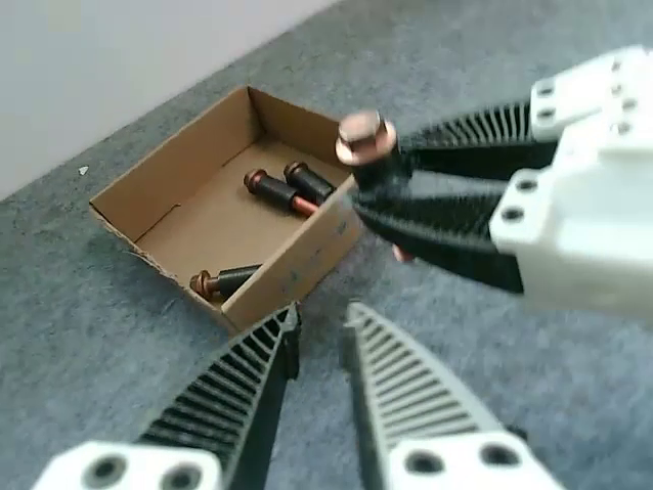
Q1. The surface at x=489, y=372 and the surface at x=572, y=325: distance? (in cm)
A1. 5.3

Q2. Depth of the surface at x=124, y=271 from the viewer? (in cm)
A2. 34.7

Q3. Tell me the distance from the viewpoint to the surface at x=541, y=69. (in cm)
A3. 39.3

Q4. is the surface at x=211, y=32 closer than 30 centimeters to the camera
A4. no

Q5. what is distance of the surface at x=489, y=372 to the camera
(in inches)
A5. 9.6

